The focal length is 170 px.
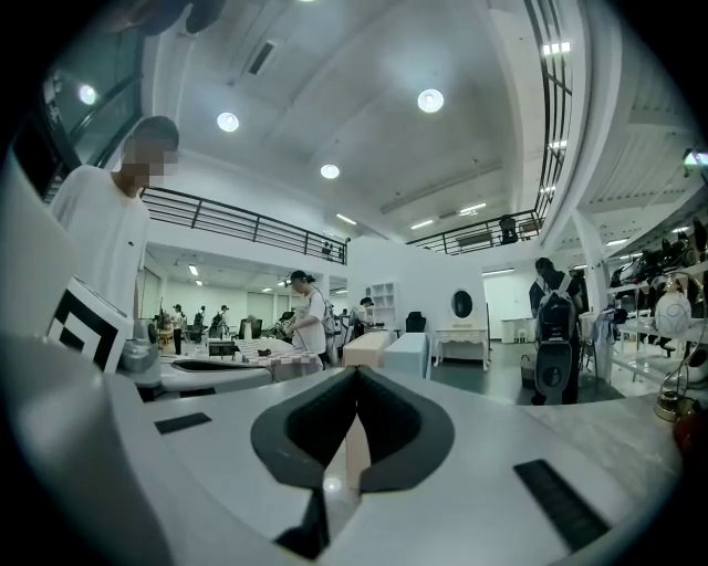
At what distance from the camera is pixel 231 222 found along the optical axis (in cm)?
329.4

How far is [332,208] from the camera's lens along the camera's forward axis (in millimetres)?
5939

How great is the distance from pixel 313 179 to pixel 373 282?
415.4 cm

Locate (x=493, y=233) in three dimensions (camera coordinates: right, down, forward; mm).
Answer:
(4092, -1538, 4098)

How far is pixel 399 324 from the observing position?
3910 millimetres

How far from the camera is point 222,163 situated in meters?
3.212

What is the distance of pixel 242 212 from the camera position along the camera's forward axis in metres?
3.554

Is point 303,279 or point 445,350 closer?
point 303,279

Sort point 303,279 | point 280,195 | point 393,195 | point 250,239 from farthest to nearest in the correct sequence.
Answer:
1. point 393,195
2. point 280,195
3. point 250,239
4. point 303,279

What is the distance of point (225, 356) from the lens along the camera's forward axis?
9.520 feet

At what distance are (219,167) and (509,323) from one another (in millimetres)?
9306

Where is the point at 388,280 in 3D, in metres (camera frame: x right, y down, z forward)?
(0.817, -0.120, 4.347)

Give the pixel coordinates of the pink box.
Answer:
[365, 349]

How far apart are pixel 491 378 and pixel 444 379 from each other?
0.761 m

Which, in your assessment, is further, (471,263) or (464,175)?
(464,175)

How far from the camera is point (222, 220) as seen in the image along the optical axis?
315.7cm

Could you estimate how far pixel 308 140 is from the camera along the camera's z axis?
12.777 ft

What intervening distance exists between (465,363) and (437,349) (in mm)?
664
